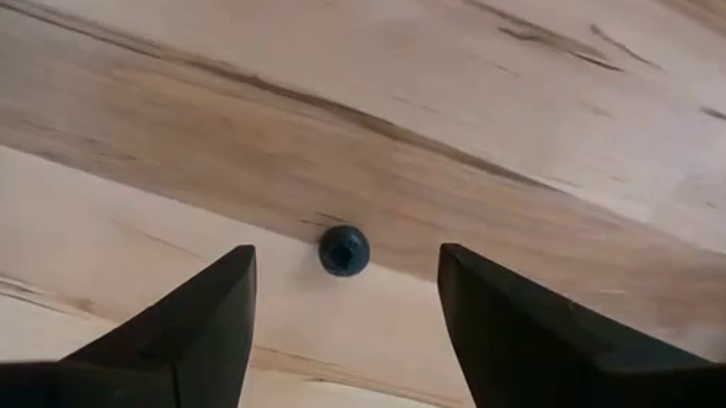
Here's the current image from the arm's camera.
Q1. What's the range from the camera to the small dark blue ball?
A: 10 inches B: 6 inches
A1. B

